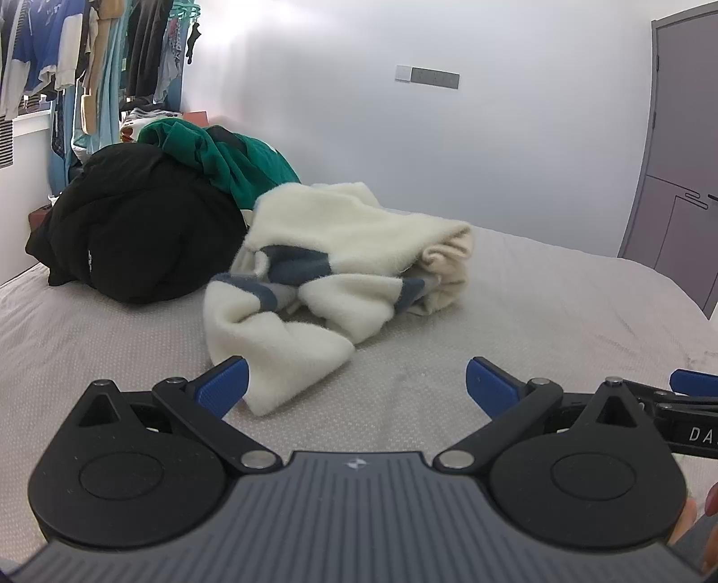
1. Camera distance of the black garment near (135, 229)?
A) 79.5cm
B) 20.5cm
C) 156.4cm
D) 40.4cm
D
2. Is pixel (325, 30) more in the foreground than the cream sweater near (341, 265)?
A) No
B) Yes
A
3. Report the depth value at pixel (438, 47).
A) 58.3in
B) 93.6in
A
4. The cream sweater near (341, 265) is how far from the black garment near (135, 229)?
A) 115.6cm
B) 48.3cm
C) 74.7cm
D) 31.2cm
D
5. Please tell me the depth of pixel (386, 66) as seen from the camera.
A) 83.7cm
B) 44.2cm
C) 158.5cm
C
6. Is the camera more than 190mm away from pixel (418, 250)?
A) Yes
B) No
A
